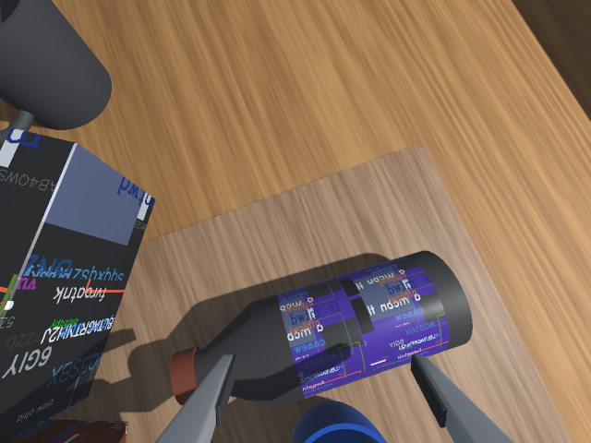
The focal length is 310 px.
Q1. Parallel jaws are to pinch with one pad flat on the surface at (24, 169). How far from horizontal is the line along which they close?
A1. about 90°

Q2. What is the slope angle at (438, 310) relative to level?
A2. about 4°

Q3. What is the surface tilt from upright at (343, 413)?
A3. about 2°

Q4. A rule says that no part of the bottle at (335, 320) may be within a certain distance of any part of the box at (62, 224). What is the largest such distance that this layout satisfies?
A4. about 5.7 centimetres

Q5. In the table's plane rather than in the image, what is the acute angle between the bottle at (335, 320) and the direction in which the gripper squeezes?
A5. about 16°

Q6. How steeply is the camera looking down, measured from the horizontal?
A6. about 77°

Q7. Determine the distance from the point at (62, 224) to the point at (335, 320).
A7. about 14.8 centimetres

